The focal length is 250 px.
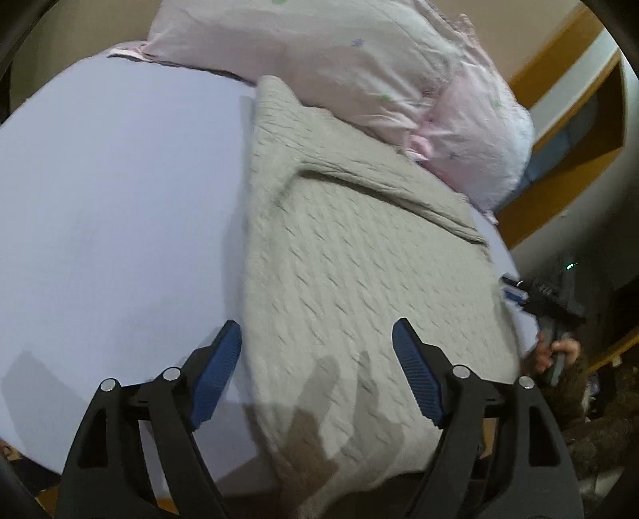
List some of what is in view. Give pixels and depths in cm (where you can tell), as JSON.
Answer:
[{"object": "pillows", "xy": [360, 68], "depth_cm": 28.4}, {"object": "bed", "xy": [100, 200]}, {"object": "cream knit sweater", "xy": [360, 280], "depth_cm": 17.8}]

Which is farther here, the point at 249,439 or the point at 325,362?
the point at 325,362

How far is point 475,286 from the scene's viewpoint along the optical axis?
30.7 cm

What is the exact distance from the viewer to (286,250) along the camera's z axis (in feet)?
0.51

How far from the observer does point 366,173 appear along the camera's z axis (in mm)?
242

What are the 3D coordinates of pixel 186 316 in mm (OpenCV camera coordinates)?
(-65, 27, 107)

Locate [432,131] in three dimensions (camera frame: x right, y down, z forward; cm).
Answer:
(25.6, -29.2, 45.2)

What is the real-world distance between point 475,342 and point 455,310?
0.172 ft

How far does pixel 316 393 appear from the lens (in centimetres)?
11.6

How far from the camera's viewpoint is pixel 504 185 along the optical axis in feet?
1.77

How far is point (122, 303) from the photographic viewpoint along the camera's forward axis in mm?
90

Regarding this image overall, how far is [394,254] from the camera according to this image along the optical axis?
0.22 meters

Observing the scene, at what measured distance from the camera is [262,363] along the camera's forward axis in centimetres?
10.7

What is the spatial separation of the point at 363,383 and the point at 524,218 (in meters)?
2.03

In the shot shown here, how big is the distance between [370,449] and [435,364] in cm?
7.9

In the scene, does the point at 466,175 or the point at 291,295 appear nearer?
the point at 291,295

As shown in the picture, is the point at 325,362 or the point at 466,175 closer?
the point at 325,362

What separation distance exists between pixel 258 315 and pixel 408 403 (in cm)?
11.4
